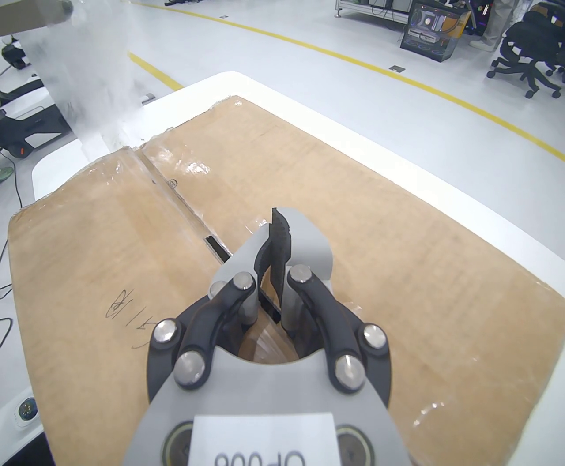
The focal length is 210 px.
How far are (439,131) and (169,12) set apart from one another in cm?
467.5

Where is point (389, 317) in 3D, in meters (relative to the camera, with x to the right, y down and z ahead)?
(0.056, 0.044, 0.101)

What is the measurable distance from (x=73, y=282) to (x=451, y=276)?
0.709ft

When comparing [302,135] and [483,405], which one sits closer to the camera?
[483,405]

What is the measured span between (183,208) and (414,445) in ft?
0.555

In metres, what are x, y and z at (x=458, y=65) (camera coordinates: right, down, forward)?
(1.802, -1.562, 1.842)

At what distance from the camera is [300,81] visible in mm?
1772

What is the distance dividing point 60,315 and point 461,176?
1606 mm

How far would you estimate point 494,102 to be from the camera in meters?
1.510

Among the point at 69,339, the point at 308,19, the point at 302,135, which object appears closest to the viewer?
the point at 69,339

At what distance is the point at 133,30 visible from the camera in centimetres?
295.1

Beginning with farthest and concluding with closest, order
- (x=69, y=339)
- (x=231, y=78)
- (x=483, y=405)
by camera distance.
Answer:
(x=231, y=78) → (x=69, y=339) → (x=483, y=405)

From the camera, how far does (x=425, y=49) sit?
1.921 m

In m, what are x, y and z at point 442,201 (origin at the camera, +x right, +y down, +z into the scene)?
(0.275, -0.040, 0.331)

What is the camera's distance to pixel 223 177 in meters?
0.158

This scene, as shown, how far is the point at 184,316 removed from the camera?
0.252 ft

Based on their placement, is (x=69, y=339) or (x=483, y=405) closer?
(x=483, y=405)

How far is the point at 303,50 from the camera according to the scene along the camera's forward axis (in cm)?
211.3

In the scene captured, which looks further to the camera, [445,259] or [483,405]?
[445,259]

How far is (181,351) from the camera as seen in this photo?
6.1 cm

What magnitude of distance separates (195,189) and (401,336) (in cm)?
15.3

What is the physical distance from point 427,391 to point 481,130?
6.566 feet

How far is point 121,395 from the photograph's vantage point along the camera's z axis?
9.0 centimetres
